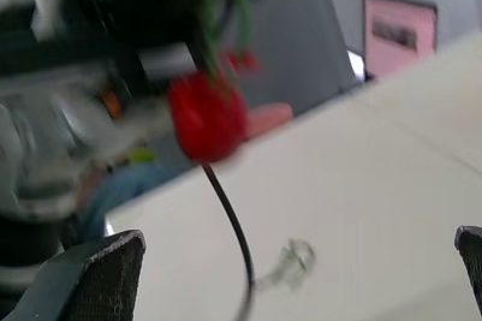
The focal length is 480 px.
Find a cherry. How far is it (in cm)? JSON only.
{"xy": [209, 116], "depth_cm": 16.5}
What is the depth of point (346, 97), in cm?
69.7
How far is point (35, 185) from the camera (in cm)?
26.4
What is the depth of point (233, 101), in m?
0.168
